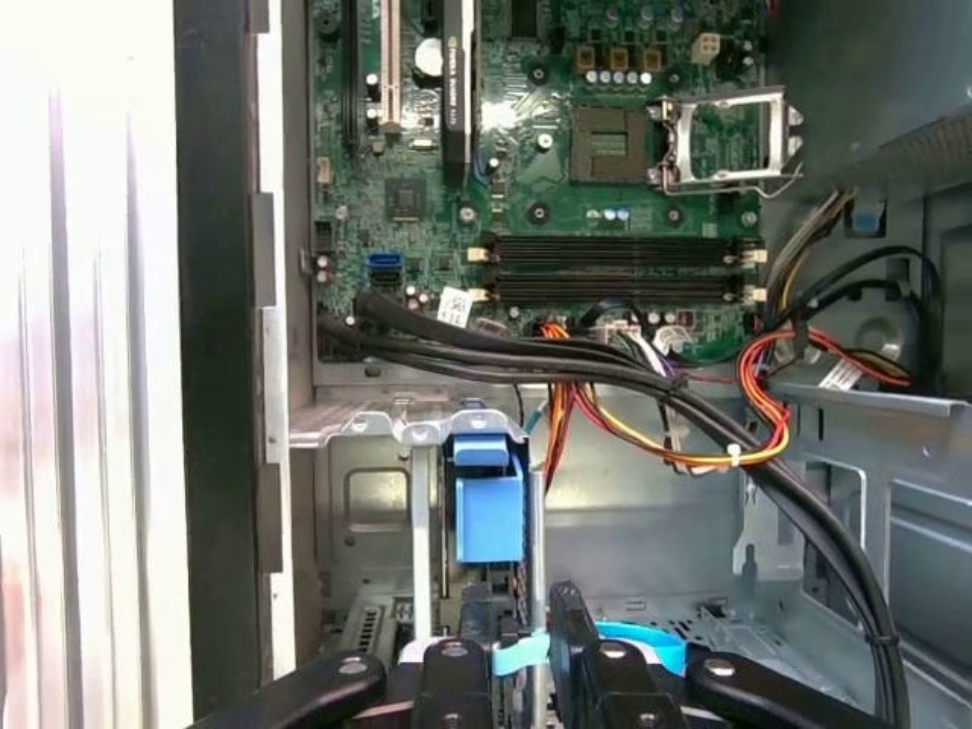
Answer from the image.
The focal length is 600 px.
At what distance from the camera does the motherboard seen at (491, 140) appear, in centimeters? 32.3 centimeters
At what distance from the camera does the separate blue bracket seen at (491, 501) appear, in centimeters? 18.8 centimeters
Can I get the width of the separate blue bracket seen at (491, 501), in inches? 0.8 inches
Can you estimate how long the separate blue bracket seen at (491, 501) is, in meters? 0.040 meters
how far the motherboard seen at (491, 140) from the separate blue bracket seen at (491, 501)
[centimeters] 21.3 centimeters
